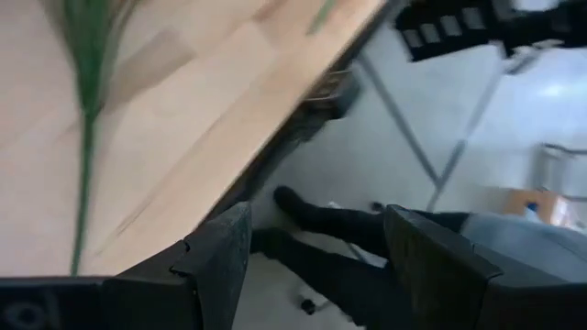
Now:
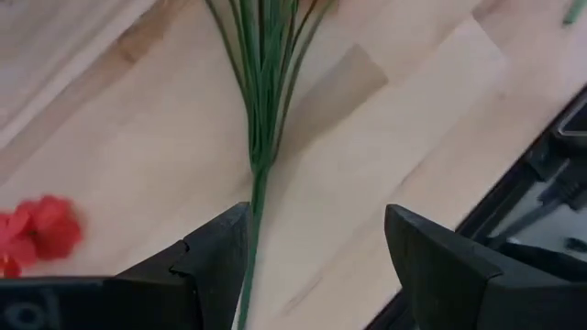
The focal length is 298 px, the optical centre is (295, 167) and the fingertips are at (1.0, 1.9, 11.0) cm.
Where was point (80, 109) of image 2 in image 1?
out of view
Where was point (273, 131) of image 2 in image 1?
[100, 83]
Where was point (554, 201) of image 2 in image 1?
[298, 139]
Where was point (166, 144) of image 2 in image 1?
out of view
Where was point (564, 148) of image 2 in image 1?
[308, 109]
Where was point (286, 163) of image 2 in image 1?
[113, 112]
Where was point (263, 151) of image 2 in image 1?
[92, 97]
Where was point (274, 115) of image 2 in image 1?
[99, 68]
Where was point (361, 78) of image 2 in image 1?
[174, 51]
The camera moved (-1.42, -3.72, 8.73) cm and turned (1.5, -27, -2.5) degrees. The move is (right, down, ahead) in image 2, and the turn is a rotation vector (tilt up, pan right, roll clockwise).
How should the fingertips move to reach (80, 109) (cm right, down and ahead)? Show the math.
Match in image 1: out of view, so can't triangulate
Estimated depth: about 16.1 cm
Right of the camera: about -11.8 cm
Down from the camera: about -3.2 cm
From the fingertips = (right, down, depth) - fingertips = (-11.8, -3.2, 16.1) - (1.0, 1.9, 11.0) = (-12.8, -5.1, 5.1) cm
Is that point where the fingertips would close? no
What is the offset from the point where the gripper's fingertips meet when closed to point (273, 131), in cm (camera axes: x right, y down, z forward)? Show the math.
Match in image 1: (100, 83)
Lens distortion: small
Corrected for the turn = (100, 83) rotated by (-1.5, 27, 2.5) degrees = (266, 100)
Shift in y = 100 - 131 = -31 px
Pixels from centre = 100 - 167 = -67 px
Depth = (focal length * move down - pixels from centre * move ahead) / shift = (298 * (-3.72) - (-67) * 8.73) / (-31) = (-1108.56 - (-584.91)) / (-31) = -523.65 / (-31) = 16.9 cm
Right of the camera = (x - centre x) * depth / focal length = (273 - 295) * 16.9 / 298 = -1.2 cm
Down from the camera = (y - centre y) * depth / focal length = (131 - 167) * 16.9 / 298 = -2.0 cm
From the fingertips = (right, down, depth) - fingertips = (-1.2, -2.0, 16.9) - (1.0, 1.9, 11.0) = (-2.2, -3.9, 5.9) cm
Is that point where the fingertips would close? no
